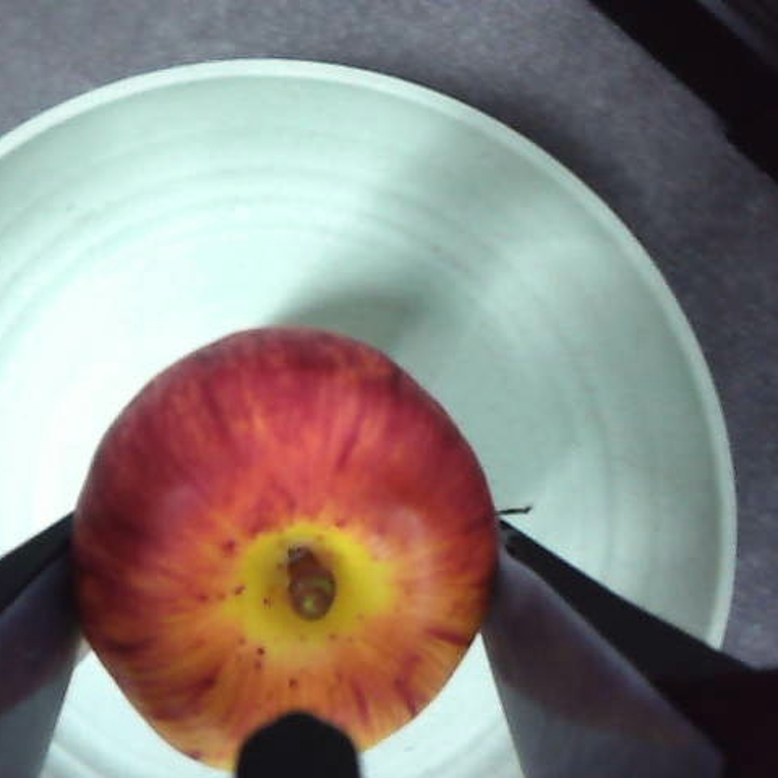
the apple span across: 63 mm.
est. distance the apple at column 286, row 527 to the plate at column 185, row 206: 98 mm.
more remote of the plate and the apple: The plate.
